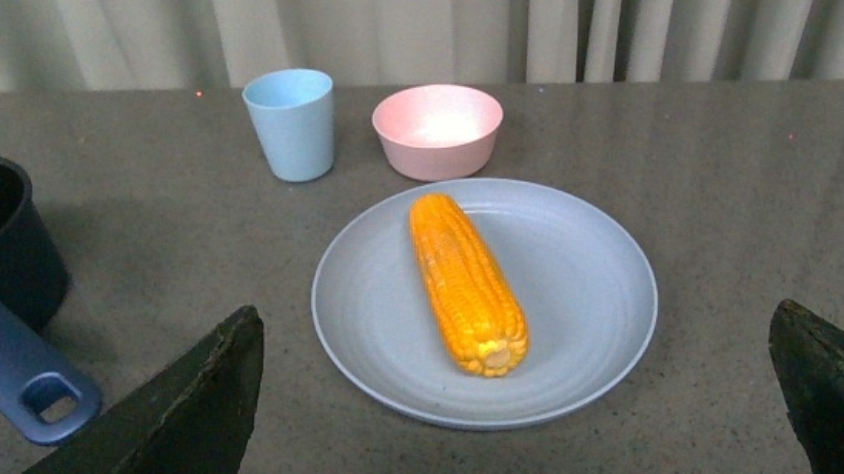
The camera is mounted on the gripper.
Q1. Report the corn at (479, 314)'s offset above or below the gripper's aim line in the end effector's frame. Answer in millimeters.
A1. You'd move 172 mm down.

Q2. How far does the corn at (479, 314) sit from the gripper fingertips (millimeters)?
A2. It's 257 mm.

